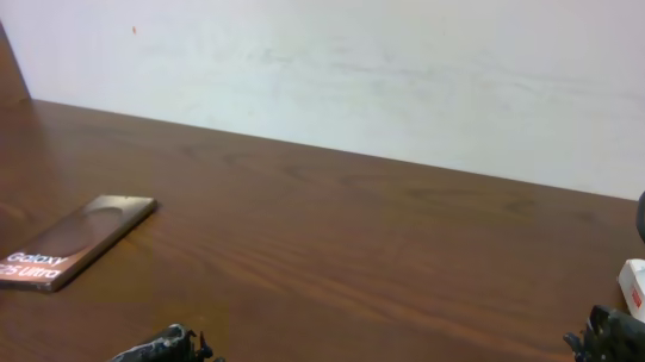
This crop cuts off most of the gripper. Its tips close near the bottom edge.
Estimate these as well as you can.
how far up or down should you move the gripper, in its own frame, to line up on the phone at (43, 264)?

The gripper should go 12.1 centimeters down.

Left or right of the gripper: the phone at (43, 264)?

Left for the phone at (43, 264).

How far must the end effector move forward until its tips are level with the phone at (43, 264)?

Close to 22.5 centimeters.

